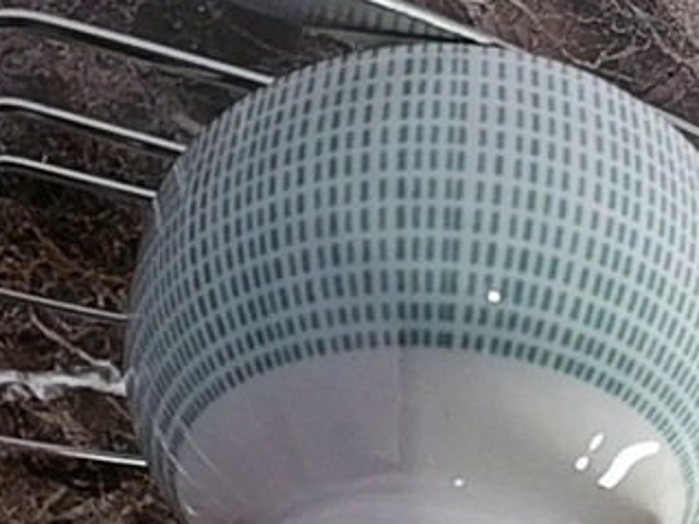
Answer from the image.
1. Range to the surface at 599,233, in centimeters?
8.4 cm
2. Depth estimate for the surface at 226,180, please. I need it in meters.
0.097 m
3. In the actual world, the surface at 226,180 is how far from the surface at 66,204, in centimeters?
10.0 cm
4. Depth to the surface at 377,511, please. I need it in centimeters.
7.9 cm
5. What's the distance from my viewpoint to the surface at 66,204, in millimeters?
180 mm
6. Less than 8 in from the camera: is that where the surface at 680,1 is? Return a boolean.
false
